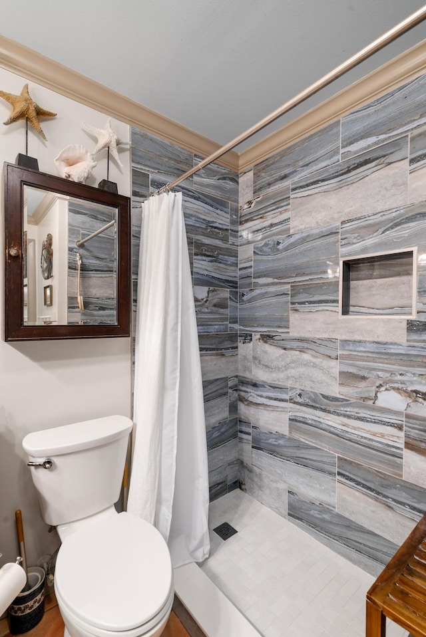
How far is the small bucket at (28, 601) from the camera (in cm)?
132.9
